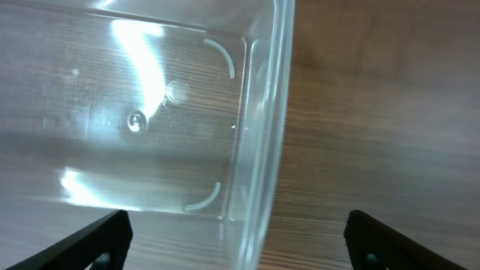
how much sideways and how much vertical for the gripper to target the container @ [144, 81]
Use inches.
Shift it 3.1in to the left and 0.9in up.
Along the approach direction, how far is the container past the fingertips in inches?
About 5.1in, forward only.
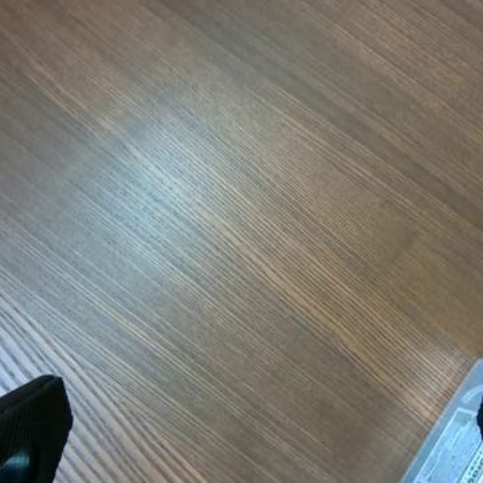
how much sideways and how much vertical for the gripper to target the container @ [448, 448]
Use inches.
Shift it 4.1in to the right and 6.2in down.
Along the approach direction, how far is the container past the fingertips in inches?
About 4.4in, forward only.
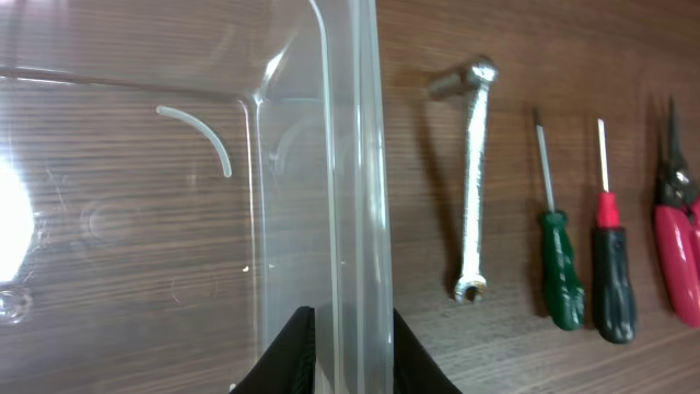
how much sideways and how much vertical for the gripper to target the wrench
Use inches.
Shift it 2.2in to the right and 1.8in up.
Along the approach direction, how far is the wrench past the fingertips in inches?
About 4.3in, forward only.
